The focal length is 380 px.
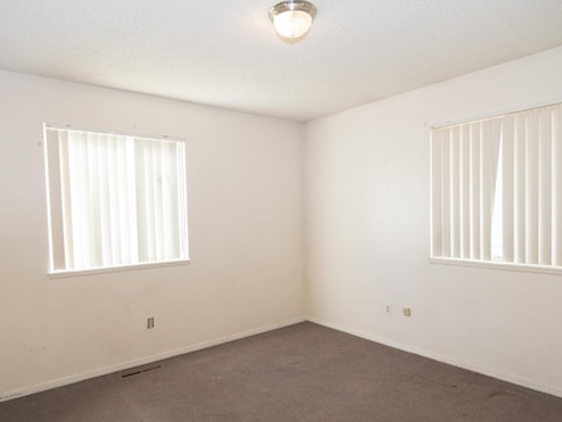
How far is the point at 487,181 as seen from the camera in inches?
132

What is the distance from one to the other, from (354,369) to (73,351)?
249 cm

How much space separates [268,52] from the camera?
109 inches

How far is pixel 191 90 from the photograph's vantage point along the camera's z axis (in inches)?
141

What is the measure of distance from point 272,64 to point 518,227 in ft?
7.75

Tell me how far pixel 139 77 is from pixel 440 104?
2689 millimetres

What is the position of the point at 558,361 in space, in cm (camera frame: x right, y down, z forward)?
(207, 113, 289)

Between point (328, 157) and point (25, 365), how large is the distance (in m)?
3.71

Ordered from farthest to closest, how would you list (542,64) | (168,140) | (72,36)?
(168,140) > (542,64) > (72,36)

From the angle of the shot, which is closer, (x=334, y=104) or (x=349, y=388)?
(x=349, y=388)

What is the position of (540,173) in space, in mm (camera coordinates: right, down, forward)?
(1981, -282, 3031)

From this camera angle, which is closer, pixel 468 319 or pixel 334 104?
pixel 468 319

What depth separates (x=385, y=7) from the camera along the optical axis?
224 centimetres

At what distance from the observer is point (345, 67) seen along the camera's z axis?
10.2ft

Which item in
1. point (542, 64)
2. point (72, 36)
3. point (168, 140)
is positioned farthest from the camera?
point (168, 140)

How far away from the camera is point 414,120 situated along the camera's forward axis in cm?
382

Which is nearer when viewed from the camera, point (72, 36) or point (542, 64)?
point (72, 36)

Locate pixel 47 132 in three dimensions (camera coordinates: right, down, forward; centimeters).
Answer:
(-194, -65, 306)

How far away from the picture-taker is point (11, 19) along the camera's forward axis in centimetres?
219

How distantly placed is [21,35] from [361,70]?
2452mm

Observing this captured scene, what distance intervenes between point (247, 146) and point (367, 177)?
1406mm

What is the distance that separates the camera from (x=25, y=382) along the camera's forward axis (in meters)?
2.88

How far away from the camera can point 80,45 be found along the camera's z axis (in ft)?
8.33
